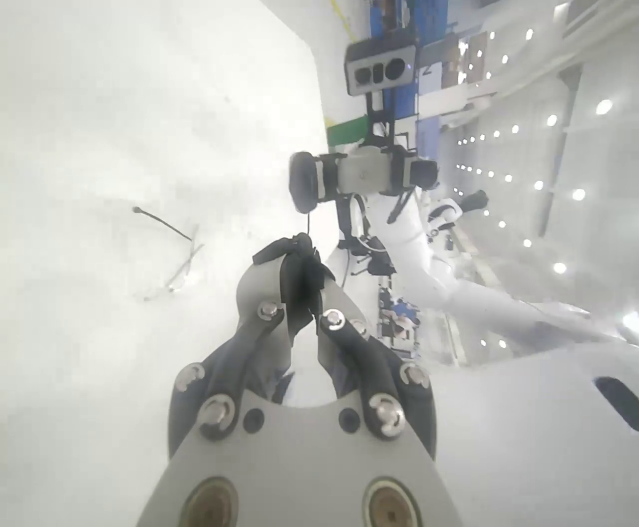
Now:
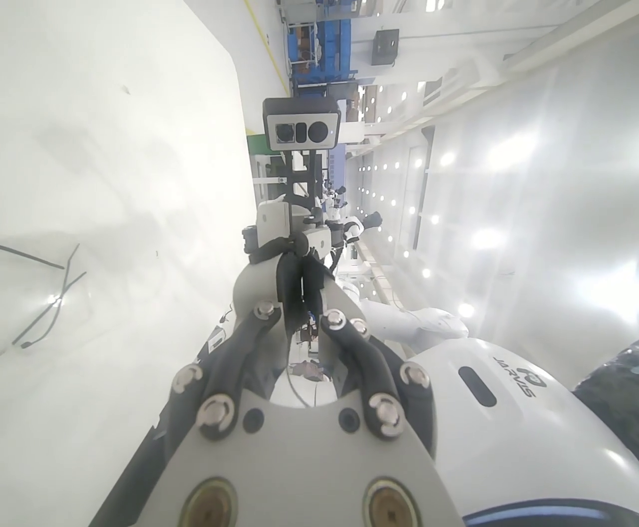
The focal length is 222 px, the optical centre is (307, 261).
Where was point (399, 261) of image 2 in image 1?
[515, 252]
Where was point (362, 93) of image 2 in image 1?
[464, 47]
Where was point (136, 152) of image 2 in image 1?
[233, 149]
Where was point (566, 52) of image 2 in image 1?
out of view
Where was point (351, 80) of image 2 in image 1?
[448, 36]
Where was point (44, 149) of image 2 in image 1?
[177, 153]
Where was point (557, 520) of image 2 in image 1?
out of view
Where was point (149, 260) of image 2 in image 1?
[244, 238]
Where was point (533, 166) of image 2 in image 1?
out of view
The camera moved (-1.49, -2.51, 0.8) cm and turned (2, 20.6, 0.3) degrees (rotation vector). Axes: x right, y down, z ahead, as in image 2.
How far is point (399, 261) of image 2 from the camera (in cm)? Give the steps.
Same point in image 1: (515, 252)
Lens distortion: small
Corrected for the turn = (515, 252) rotated by (-2, -20.6, -0.3) degrees = (399, 260)
Disparity in y = 260 − 261 = -1 px, too small to triangulate
Estimated depth ≈ 664.2 cm
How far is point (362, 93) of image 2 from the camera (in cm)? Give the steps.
Same point in image 1: (464, 47)
Lens distortion: small
Corrected for the turn = (464, 47) rotated by (-2, -20.6, -0.3) degrees = (362, 92)
Disparity in y = 92 − 93 = -1 px, too small to triangulate
Estimated depth ≈ 591.8 cm
